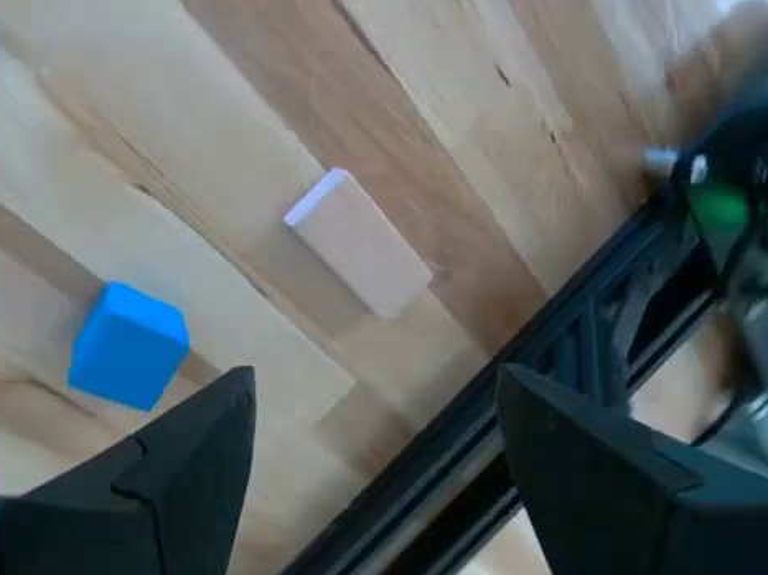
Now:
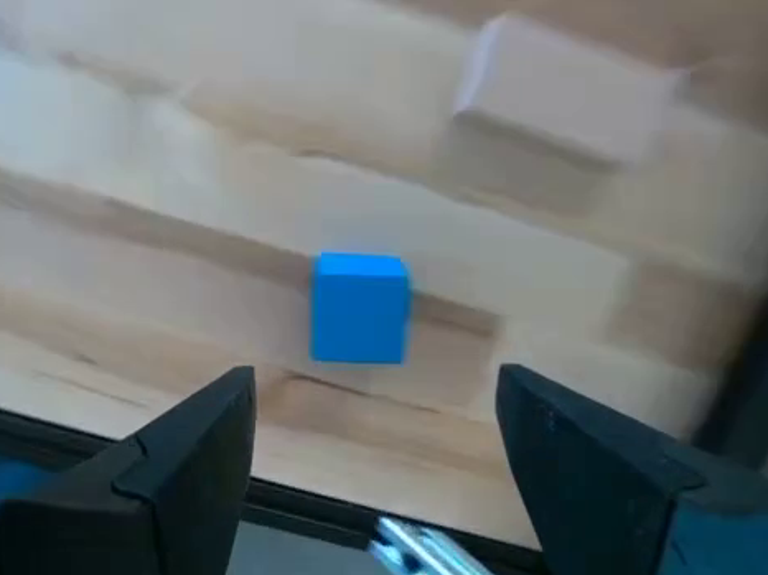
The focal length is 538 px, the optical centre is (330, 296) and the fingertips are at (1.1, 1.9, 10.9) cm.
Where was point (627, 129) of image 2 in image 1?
[391, 295]
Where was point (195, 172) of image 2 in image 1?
[21, 153]
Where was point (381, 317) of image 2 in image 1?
[149, 367]
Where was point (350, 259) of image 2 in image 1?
[141, 301]
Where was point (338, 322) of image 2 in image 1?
[108, 358]
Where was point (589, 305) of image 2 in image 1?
[312, 403]
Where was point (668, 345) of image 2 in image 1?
[350, 450]
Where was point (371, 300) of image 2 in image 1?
[148, 351]
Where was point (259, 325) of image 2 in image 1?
[21, 322]
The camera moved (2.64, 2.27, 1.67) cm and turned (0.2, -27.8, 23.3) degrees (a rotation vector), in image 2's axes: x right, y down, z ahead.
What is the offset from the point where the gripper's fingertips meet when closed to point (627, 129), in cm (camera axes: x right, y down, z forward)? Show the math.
Same point in image 1: (391, 295)
Lens distortion: small
With the camera's turn undone = (391, 295) rotated by (-0.2, 27.8, -23.3) degrees = (681, 208)
Disparity in y = 208 - 129 = 79 px
Pixels from centre = 208 - 296 = -88 px
Depth = (focal length * move down - pixels from centre * move ahead) / disparity = (538 * 2.27 - (-88) * 1.67) / 79 = (1221.26 - (-146.96)) / 79 = 1368.22 / 79 = 17.3 cm
Right of the camera = (x - centre x) * depth / focal length = (627 - 330) * 17.3 / 538 = 9.6 cm
Down from the camera = (y - centre y) * depth / focal length = (129 - 296) * 17.3 / 538 = -5.4 cm
Offset = (right, down, depth) - fingertips = (9.6, -5.4, 17.3) - (1.1, 1.9, 10.9) = (8.5, -7.3, 6.4) cm
Is that point where the fingertips would close? no
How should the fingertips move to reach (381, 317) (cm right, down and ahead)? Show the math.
Same point in image 1: (149, 367)
Lens distortion: small
With the camera's turn undone = (149, 367) rotated by (-0.2, 27.8, -23.3) degrees = (452, 379)
Disparity in x = 452 - 381 = 71 px
Pixels from centre = 452 - 330 = 122 px
Depth = (focal length * move right - pixels from centre * move ahead) / disparity = (538 * 2.64 - 122 * 1.67) / 71 = (1420.32 - 203.74) / 71 = 1216.58 / 71 = 17.1 cm
Right of the camera = (x - centre x) * depth / focal length = (381 - 330) * 17.1 / 538 = 1.6 cm
Down from the camera = (y - centre y) * depth / focal length = (317 - 296) * 17.1 / 538 = 0.7 cm
Offset = (right, down, depth) - fingertips = (1.6, 0.7, 17.1) - (1.1, 1.9, 10.9) = (0.5, -1.2, 6.2) cm
Is that point where the fingertips would close? no
